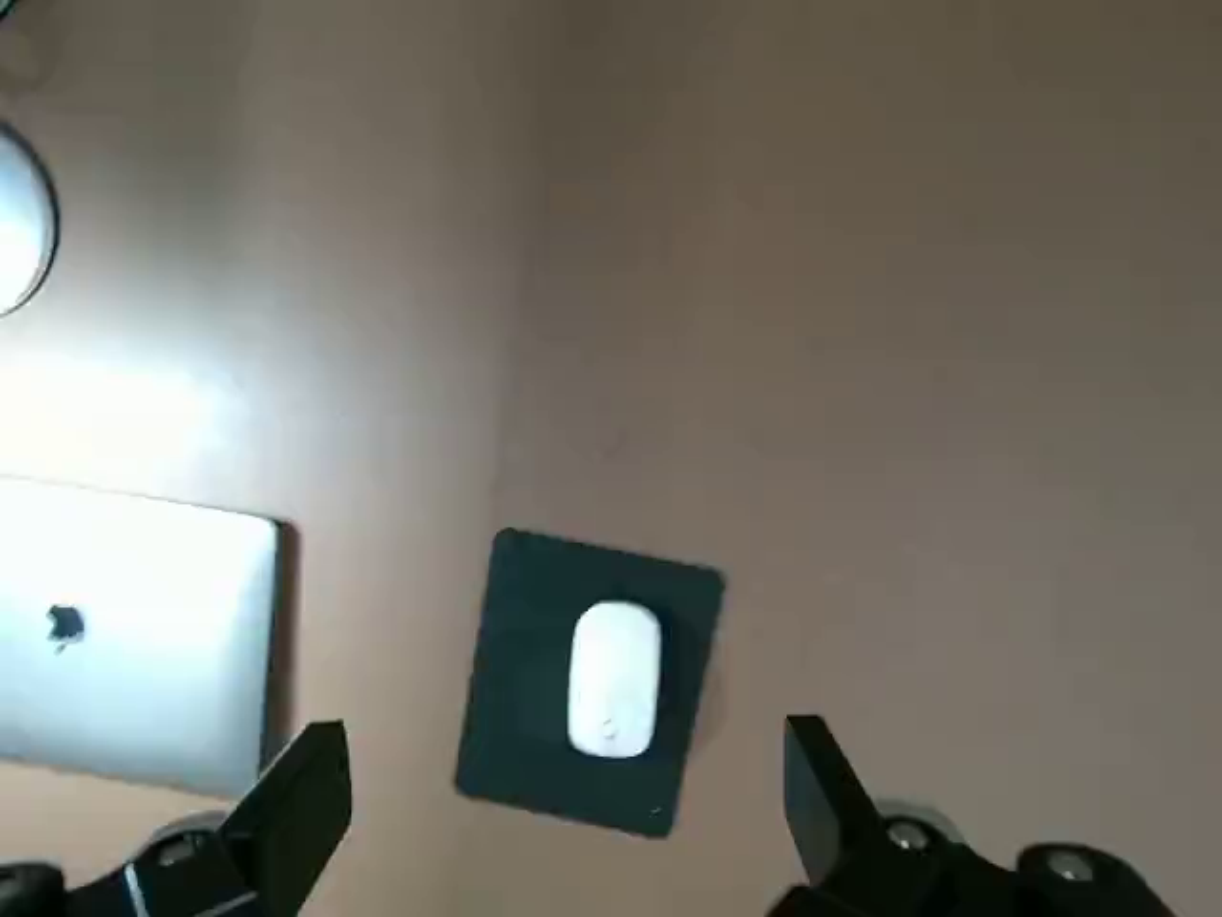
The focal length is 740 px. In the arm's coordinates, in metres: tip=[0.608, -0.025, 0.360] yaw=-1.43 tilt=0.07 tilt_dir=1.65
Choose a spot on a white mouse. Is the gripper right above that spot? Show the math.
White mouse: at (617, 639)
Spot straight below the gripper: (641, 483)
Error right in the image: about -0.015 m
Error up in the image: about -0.099 m
Image right, in the arm's axes = (cos(yaw), sin(yaw)) = (cos(-1.43), sin(-1.43)) = (0.140, -0.990)
Image up, in the arm's axes = (-sin(yaw), cos(yaw)) = (0.990, 0.140)
Move = error right * image right + error up * image up = -0.015 * (0.140, -0.990) + (-0.099) * (0.990, 0.140) = (-0.100, 0.001) m
Goal = tip + move = (0.608, -0.025) + (-0.100, 0.001) = (0.508, -0.024) m
Length of the move = sqrt((-0.100)^2 + 0.001^2) = 0.100 m
Lined up (within 0.02 m)? 0.100 >= 0.02, so no
